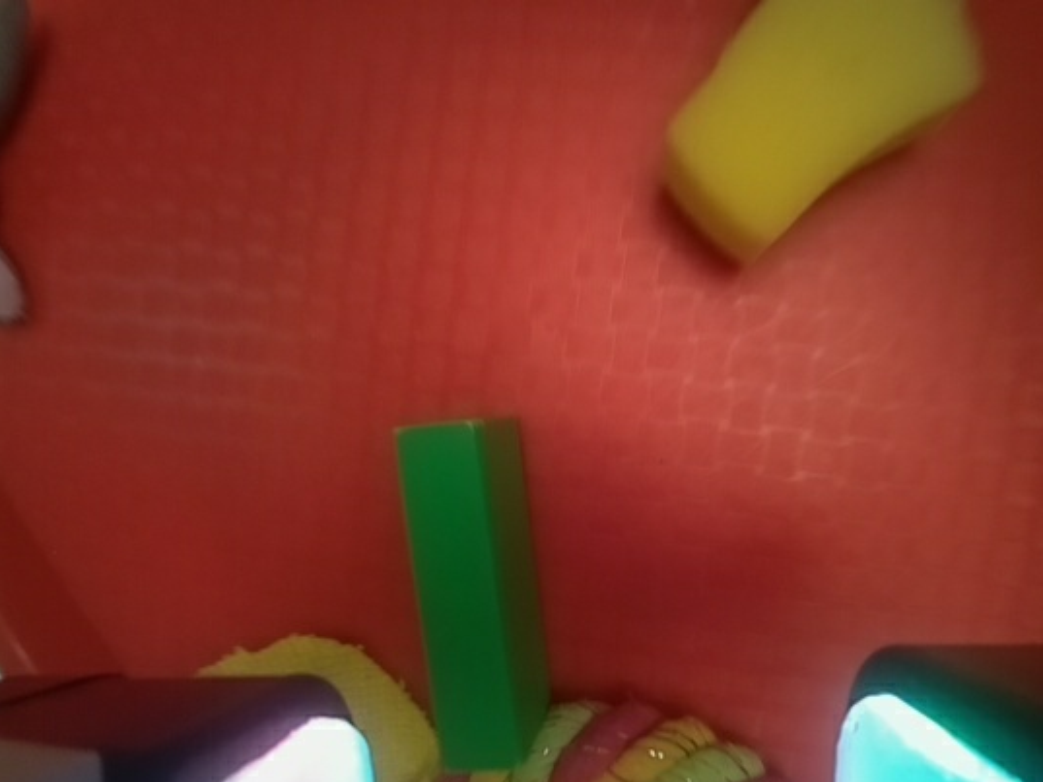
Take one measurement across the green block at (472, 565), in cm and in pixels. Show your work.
True span ≈ 6.1 cm
Edges: (455, 421), (498, 770)
Apparent span = √((498 − 455)² + (770 − 421)²) = 352 px
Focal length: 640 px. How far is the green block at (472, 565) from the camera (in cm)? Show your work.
Distance = focal length × true span ÷ apparent span = 640 × 6.1 ÷ 352 = 11.1 cm
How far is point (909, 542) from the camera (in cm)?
13.1
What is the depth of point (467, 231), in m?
0.14
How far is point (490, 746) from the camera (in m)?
0.11
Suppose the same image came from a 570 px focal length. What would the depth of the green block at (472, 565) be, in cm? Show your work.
Distance = focal length × true span ÷ apparent span = 570 × 6.1 ÷ 352 = 9.9 cm
